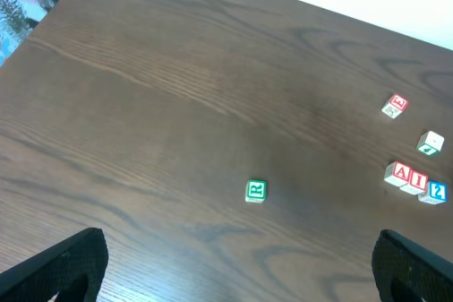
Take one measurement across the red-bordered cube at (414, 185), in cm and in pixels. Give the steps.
Real span ≈ 3.9 cm
Edge pixels: (411, 194), (419, 173)
Span in pixels = √((419 - 411)² + (194 - 173)²) = 22 px
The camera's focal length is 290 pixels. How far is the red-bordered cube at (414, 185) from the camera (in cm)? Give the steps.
Distance from the camera = focal length · real span / span in pixels = 290 · 3.9 / 22 = 51.4 cm
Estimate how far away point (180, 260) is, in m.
0.453
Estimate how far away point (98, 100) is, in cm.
55.1
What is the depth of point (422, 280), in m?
0.071
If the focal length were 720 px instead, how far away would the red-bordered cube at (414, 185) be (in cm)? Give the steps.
Distance from the camera = focal length · real span / span in pixels = 720 · 3.9 / 22 = 127.6 cm
